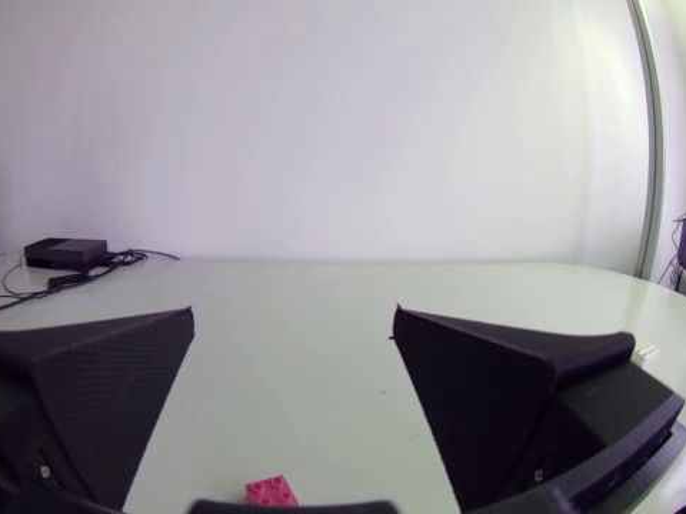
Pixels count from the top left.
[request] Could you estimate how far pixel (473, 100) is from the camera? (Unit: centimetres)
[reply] Around 74.3 centimetres.
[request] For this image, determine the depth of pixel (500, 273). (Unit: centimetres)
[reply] 78.5 centimetres, roughly.
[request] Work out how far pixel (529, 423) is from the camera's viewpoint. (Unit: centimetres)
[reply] Close to 5.1 centimetres.
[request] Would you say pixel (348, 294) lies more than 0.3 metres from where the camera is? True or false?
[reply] true
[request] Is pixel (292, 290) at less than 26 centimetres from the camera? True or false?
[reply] false
